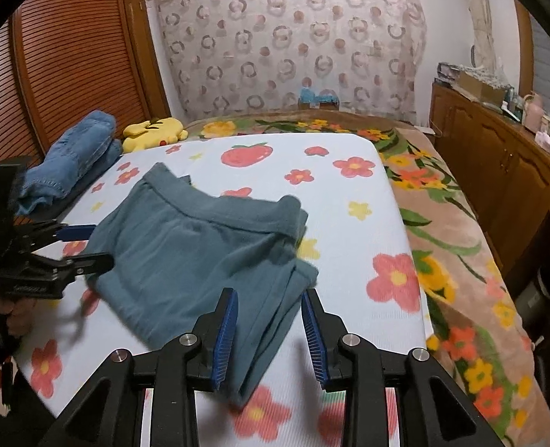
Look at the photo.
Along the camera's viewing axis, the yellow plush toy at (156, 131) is 1.029m out.
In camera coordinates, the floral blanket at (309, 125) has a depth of 1.253m.
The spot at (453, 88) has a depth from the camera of 1.223m.
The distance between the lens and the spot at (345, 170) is 0.275m.
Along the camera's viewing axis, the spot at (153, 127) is 1.054m out.
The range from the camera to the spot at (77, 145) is 0.351m.
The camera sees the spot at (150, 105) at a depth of 1.391m.
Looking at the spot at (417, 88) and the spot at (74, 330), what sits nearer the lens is the spot at (74, 330).
